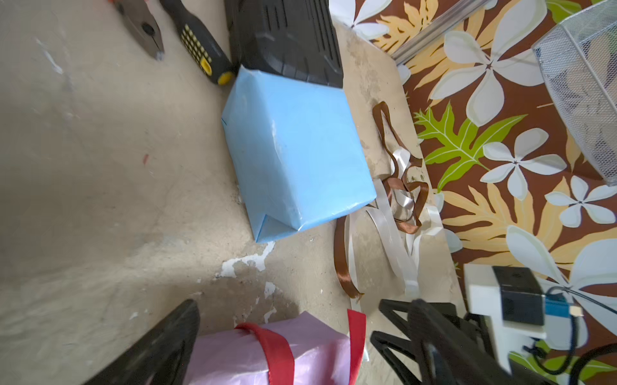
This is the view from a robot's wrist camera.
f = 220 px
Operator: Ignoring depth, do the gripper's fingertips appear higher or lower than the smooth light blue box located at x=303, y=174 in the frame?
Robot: Lower
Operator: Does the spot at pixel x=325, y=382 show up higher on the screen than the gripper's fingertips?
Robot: No
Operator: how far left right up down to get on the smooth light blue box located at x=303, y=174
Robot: Left by 0.3 cm, up by 1.5 cm
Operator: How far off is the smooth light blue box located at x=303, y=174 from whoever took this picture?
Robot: Around 18.7 cm
